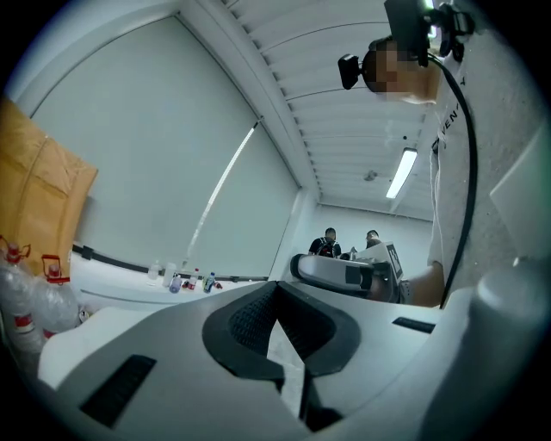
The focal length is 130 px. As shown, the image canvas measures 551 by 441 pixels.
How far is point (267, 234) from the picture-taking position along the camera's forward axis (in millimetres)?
2330

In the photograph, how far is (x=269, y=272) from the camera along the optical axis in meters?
2.599

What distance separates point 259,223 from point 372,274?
78.63 inches

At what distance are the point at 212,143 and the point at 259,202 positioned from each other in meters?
1.079

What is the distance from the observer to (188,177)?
1.072 meters

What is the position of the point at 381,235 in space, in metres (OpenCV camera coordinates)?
(2.899, 0.452, 2.993)

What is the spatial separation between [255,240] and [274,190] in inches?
37.09

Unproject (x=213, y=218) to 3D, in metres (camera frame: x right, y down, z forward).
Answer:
(-0.704, -0.009, 1.387)

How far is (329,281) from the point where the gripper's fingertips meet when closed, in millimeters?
50

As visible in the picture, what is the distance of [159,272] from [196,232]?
1.774ft

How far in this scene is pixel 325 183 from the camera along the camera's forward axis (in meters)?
3.262

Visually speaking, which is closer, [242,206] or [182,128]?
[182,128]

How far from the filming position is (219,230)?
1.482 m

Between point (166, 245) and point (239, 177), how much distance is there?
44.43 inches

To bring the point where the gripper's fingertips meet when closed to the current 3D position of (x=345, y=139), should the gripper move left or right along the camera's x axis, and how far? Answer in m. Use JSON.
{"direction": "right", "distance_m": 1.177}

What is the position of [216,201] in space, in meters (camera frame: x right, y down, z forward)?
(-0.673, -0.194, 1.383)

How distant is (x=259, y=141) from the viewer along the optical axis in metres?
1.767

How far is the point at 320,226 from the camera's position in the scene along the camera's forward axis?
374.7cm

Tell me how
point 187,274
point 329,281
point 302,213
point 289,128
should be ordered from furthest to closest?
point 302,213 > point 289,128 > point 187,274 > point 329,281

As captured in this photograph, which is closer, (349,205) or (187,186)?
(187,186)

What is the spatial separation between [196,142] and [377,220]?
14.156 ft

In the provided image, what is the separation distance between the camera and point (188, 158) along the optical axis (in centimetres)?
103.0

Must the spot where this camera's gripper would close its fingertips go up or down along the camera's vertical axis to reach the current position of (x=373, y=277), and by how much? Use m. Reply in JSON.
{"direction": "down", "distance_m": 0.023}

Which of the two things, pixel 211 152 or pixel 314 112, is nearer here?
pixel 211 152

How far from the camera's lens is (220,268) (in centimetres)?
155.7

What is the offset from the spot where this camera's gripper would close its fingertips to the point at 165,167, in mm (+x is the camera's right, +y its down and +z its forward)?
(-957, -497, 766)

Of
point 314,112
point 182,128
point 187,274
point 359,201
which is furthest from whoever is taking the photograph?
point 359,201
